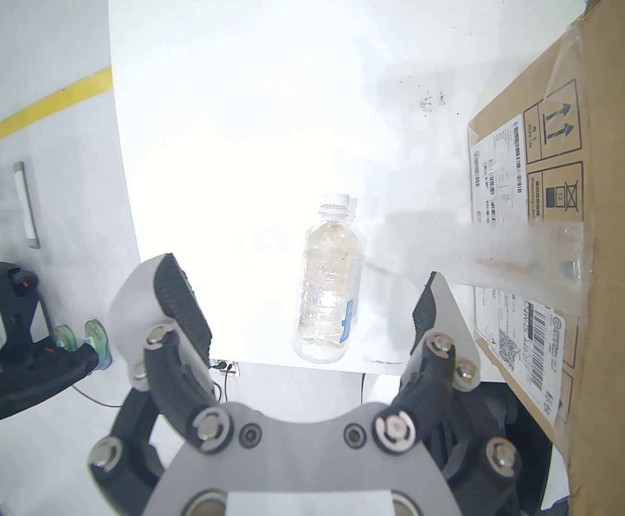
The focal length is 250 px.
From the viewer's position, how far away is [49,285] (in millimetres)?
1309

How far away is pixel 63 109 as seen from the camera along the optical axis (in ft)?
3.506

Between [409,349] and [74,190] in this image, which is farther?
[74,190]

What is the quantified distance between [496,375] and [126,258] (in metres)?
1.427

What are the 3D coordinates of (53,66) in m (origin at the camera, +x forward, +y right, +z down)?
(1.036, -1.259, -0.938)

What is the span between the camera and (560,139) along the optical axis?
0.375 feet

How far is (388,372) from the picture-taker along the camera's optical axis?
31.6 centimetres

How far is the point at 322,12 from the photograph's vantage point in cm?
25.6

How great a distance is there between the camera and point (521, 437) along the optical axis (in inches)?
24.30

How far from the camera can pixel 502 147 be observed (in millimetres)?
177

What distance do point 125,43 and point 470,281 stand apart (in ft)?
1.775

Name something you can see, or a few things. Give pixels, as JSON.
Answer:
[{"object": "clear plastic bottle", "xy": [326, 281]}]

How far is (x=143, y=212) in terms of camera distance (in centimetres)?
35.3

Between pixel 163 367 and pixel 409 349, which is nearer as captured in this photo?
pixel 163 367

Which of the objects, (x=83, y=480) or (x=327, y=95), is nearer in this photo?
(x=327, y=95)

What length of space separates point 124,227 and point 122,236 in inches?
1.89

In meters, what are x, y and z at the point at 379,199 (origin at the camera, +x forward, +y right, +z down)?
(0.280, 0.075, -0.065)

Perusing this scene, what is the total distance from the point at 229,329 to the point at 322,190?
0.236m
